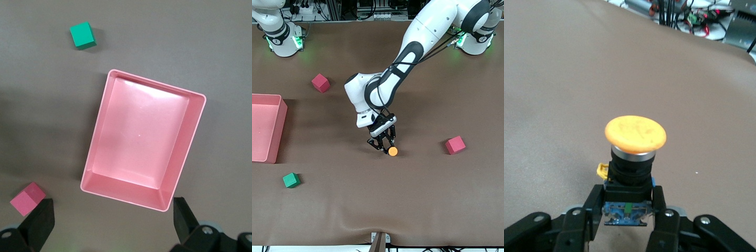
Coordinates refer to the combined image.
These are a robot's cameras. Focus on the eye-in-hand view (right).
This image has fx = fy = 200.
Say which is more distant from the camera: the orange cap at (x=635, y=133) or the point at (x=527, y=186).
point at (x=527, y=186)
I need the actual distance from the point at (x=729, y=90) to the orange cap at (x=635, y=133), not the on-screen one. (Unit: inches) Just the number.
10.8
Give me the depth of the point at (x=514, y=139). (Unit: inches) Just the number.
9.8
